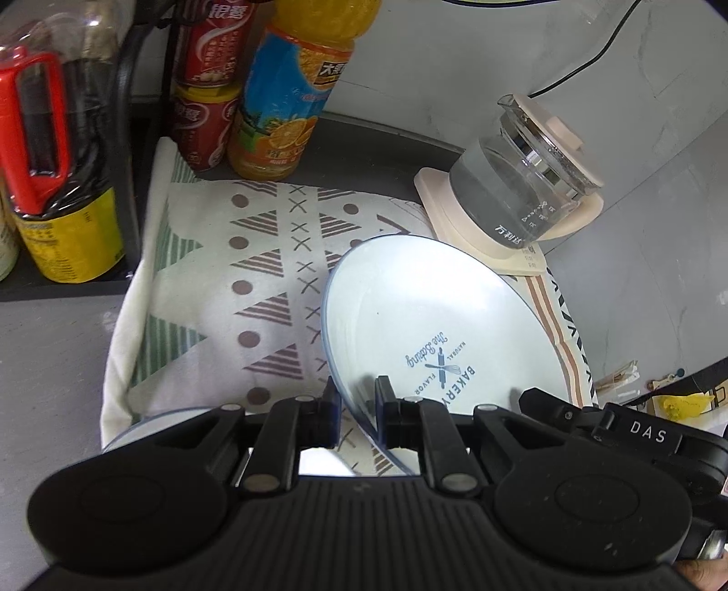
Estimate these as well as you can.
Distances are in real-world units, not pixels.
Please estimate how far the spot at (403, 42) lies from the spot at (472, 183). roughly 0.186 m
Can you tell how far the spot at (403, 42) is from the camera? Maybe 0.292 m.
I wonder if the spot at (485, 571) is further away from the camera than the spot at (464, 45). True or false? false
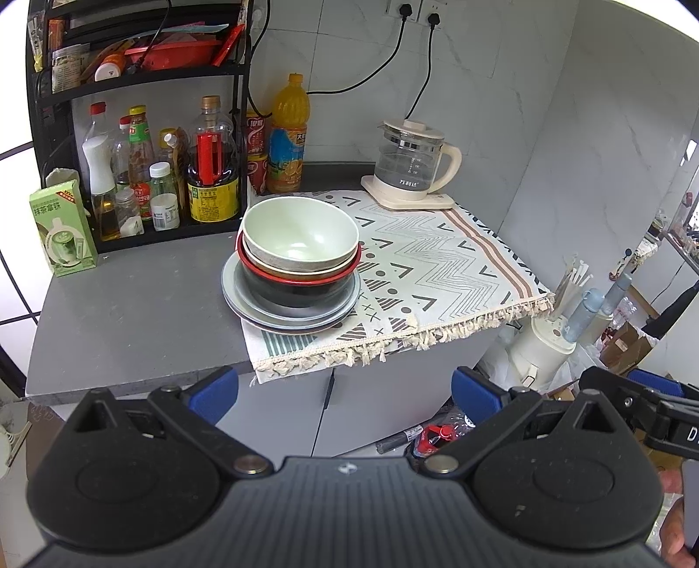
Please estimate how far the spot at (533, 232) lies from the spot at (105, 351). roughly 1.450 m
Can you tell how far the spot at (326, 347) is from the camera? Maybe 0.438 m.
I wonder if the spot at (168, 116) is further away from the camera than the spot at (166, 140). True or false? true
